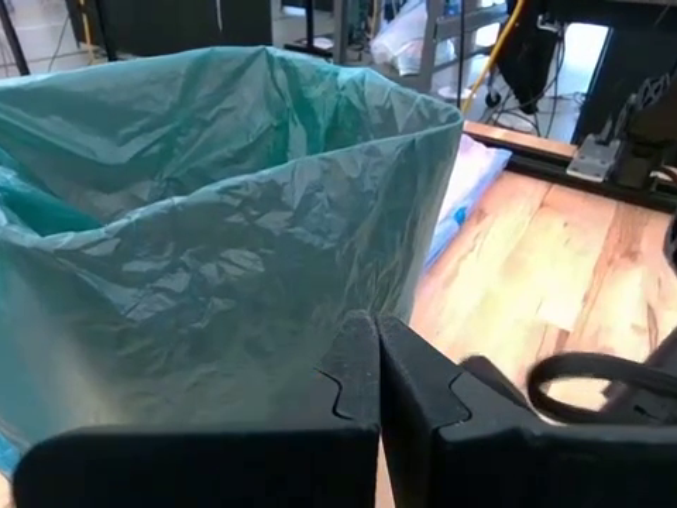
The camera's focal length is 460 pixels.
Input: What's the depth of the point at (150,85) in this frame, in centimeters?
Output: 27.8
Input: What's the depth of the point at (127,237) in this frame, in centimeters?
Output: 13.3
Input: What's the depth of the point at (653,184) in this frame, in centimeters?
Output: 64.0
